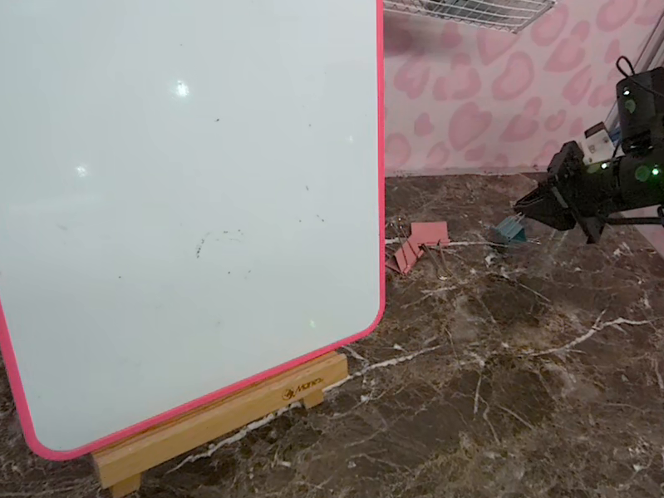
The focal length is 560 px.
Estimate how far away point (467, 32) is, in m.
0.732
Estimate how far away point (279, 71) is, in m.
0.379
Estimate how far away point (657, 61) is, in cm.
85.6
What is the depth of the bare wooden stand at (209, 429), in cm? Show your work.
Physical size ≈ 18.3 cm
Edge pixels: (99, 478), (346, 370)
Apparent size = sqrt((346 - 99)^2 + (478 - 370)^2) = 270 px
Distance from the camera = focal length * physical size / apparent size = 560 * 18.3 / 270 = 38.0 cm
